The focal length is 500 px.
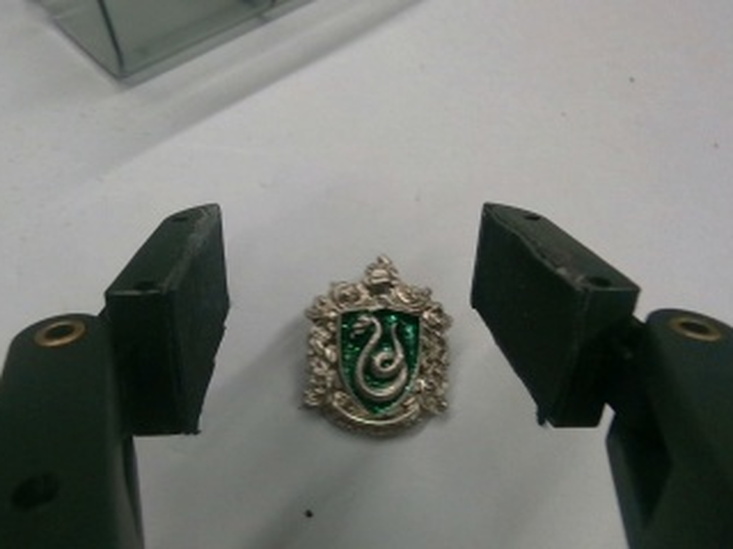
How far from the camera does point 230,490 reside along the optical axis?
10.2 cm

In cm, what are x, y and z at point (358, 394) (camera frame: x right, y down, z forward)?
(-0.2, 2.7, 11.0)

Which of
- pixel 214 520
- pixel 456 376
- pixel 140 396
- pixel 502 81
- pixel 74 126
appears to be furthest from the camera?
pixel 502 81

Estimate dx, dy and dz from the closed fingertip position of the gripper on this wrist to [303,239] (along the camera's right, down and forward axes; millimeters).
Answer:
(-13, -5, 29)

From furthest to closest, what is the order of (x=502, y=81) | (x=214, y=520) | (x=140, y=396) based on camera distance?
(x=502, y=81), (x=214, y=520), (x=140, y=396)

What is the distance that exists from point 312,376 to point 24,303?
2.92 inches

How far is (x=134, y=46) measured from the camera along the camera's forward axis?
0.147 meters

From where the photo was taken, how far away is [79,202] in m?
0.132

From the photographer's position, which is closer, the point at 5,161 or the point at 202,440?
the point at 202,440

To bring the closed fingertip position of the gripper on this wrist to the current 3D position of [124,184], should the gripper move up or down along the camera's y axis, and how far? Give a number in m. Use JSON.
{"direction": "up", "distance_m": 0.022}

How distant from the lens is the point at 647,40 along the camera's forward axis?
0.673ft

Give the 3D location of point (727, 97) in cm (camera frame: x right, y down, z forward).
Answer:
(13.1, -6.5, 19.2)

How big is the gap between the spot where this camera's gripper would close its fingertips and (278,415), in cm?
4.0

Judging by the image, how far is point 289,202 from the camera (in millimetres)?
142

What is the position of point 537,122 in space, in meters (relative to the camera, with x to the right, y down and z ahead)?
(0.057, -0.051, 0.172)

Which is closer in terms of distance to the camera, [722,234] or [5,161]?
[5,161]

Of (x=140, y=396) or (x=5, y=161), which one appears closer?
(x=140, y=396)

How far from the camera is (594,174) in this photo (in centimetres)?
16.3

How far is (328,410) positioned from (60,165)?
106mm

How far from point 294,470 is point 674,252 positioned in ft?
0.406

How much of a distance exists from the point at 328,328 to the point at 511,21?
0.517ft

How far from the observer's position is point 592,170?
0.538 ft

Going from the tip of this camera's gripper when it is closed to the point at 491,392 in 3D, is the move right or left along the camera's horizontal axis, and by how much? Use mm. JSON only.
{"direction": "right", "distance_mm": 34}

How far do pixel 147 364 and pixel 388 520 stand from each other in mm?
63

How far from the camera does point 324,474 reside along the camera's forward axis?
0.107 metres

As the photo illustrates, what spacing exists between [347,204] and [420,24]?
0.094m

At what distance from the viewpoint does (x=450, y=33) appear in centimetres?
19.2
